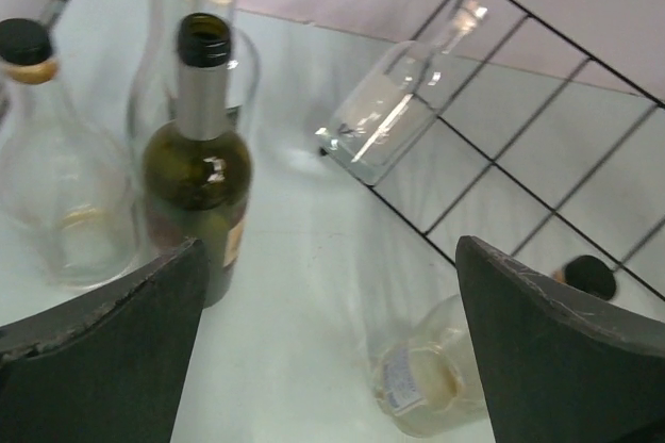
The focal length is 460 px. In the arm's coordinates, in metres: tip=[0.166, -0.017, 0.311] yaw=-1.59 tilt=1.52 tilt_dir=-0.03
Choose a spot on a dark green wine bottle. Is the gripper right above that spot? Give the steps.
Dark green wine bottle: pixel (198, 170)
Spot straight below the gripper: (242, 418)
Error right in the picture ~ -0.056 m
Error up in the picture ~ 0.102 m
Picture right, in the arm's axes = (cos(yaw), sin(yaw)) = (cos(-1.59), sin(-1.59)) = (-0.019, -1.000)
Picture up, in the arm's axes = (-sin(yaw), cos(yaw)) = (1.000, -0.019)
Move = error right * picture right + error up * picture up = -0.056 * (-0.019, -1.000) + 0.102 * (1.000, -0.019) = (0.103, 0.054) m
Target = tip + move = (0.166, -0.017) + (0.103, 0.054) = (0.269, 0.037) m
Distance to move = sqrt(0.103**2 + 0.054**2) = 0.116 m
Lined up (within 0.02 m)? 0.116 >= 0.02, so no
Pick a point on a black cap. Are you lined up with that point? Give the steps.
Black cap: pixel (20, 37)
Spot straight below the gripper: (242, 418)
Error right in the picture ~ -0.153 m
Error up in the picture ~ 0.131 m
Picture right, in the arm's axes = (cos(yaw), sin(yaw)) = (cos(-1.59), sin(-1.59)) = (-0.019, -1.000)
Picture up, in the arm's axes = (-sin(yaw), cos(yaw)) = (1.000, -0.019)
Move = error right * picture right + error up * picture up = -0.153 * (-0.019, -1.000) + 0.131 * (1.000, -0.019) = (0.134, 0.151) m
Target = tip + move = (0.166, -0.017) + (0.134, 0.151) = (0.300, 0.134) m
Distance to move = sqrt(0.134**2 + 0.151**2) = 0.202 m
Lined up (within 0.02 m)? 0.202 >= 0.02, so no
